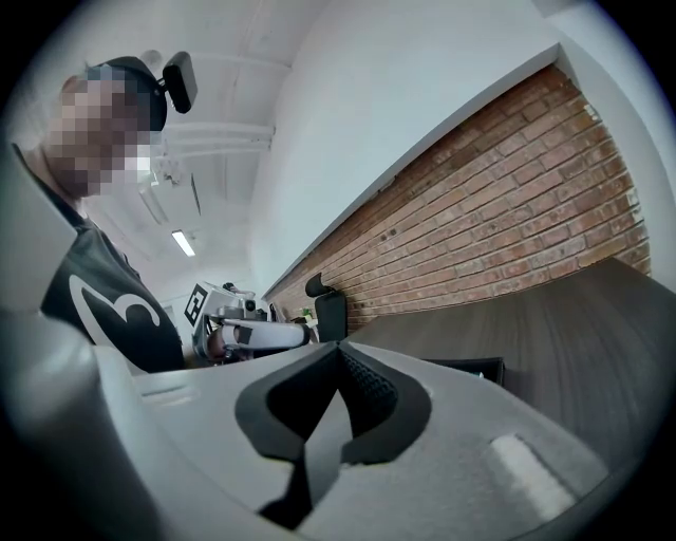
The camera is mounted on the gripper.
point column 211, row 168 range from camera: 162cm
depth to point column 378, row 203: 81cm
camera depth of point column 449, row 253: 59cm
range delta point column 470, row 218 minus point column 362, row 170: -19cm
